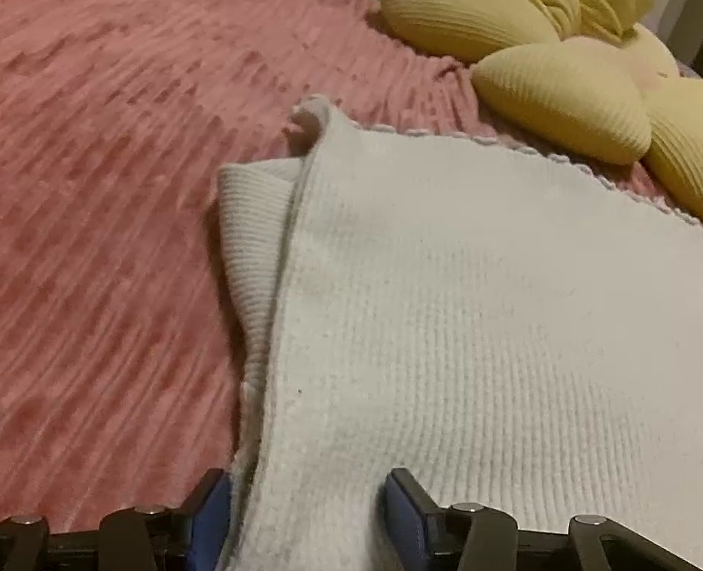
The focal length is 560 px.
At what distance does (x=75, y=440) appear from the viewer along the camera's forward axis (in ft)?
0.510

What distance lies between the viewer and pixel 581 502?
0.484 ft

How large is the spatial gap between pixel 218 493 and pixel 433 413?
6.9cm

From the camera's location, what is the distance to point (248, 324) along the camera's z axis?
19.0 centimetres

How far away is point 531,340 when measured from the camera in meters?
0.203

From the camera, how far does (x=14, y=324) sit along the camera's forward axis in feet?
0.596

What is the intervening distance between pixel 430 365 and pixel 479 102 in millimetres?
302

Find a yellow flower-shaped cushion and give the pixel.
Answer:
[589,48]

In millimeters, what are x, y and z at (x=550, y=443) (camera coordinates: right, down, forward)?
(64, 48, 166)

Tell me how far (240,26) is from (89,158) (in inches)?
9.44

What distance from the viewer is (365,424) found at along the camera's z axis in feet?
0.488

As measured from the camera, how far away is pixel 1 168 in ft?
0.786

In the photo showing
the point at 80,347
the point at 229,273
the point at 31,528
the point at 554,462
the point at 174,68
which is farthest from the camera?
the point at 174,68

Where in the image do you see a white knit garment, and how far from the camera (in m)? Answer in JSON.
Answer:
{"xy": [528, 333], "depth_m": 0.206}

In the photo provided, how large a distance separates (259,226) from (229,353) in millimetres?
52

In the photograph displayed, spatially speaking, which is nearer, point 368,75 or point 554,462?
point 554,462

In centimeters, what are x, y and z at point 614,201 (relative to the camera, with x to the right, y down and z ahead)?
(16.2, -5.4, 31.9)

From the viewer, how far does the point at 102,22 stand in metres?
0.390

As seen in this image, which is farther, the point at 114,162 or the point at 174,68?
the point at 174,68
